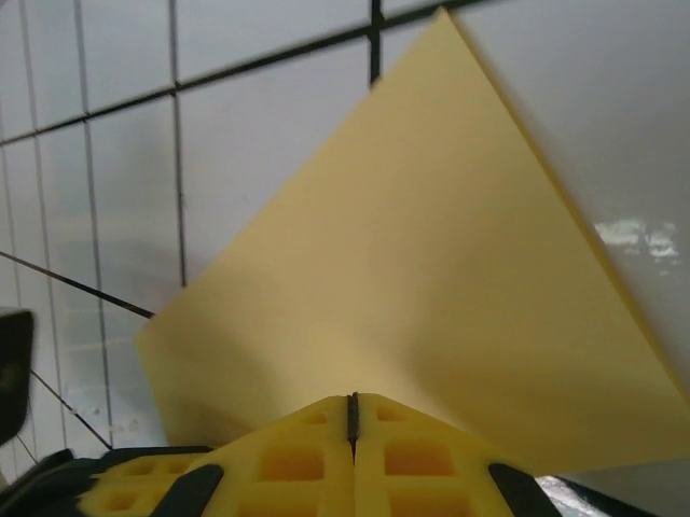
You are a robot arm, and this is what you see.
The point at x=442, y=354 vs the point at x=637, y=186: is the first one farther from the camera?
A. No
B. Yes
Answer: B
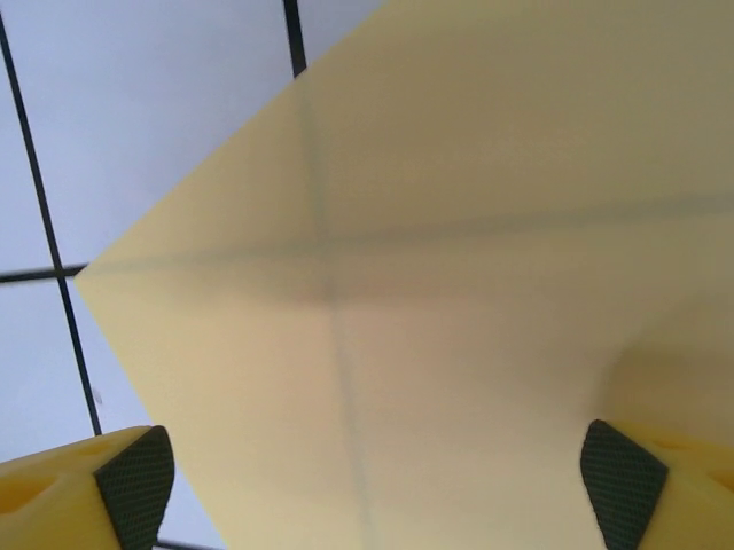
The point at x=248, y=431 vs the point at x=695, y=205: is the first one farther from the camera?
A. Yes
B. No
Answer: A
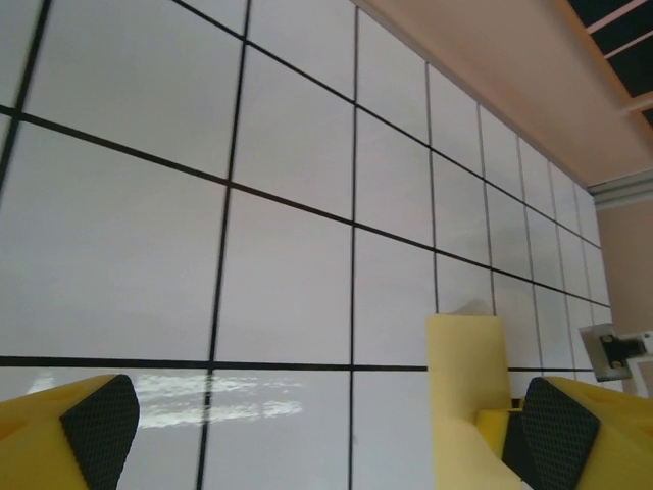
The point at x=522, y=332 vs the point at x=267, y=158: is the first one farther from the camera?
A. No
B. Yes
Answer: B
